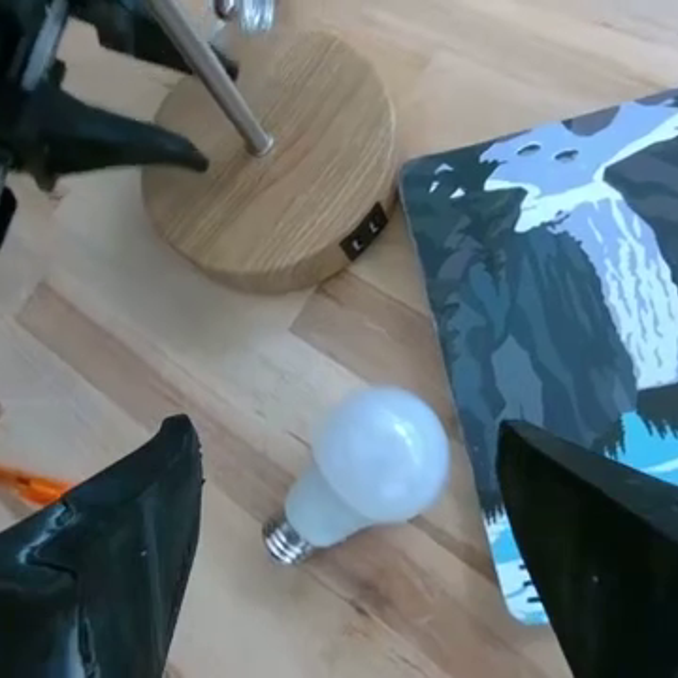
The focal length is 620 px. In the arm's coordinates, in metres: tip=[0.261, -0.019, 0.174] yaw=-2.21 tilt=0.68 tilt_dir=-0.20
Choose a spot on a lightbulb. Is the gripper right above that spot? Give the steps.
Lightbulb: at (371, 481)
Where the gripper would land: (439, 472)
Error right in the image ≈ -0.025 m
Error up in the image ≈ -0.003 m
Image right, in the arm's axes = (cos(yaw), sin(yaw)) = (cos(-2.21), sin(-2.21)) = (-0.597, -0.803)
Image up, in the arm's axes = (-sin(yaw), cos(yaw)) = (0.803, -0.597)
Move = error right × image right + error up × image up = -0.025 × (-0.597, -0.803) + (-0.003) × (0.803, -0.597) = (0.013, 0.022) m
Target = tip + move = (0.261, -0.019) + (0.013, 0.022) = (0.274, 0.003) m
Length of the move = √(0.013² + 0.022²) = 0.026 m
Lined up (within 0.02 m)? 0.026 ≥ 0.02, so no
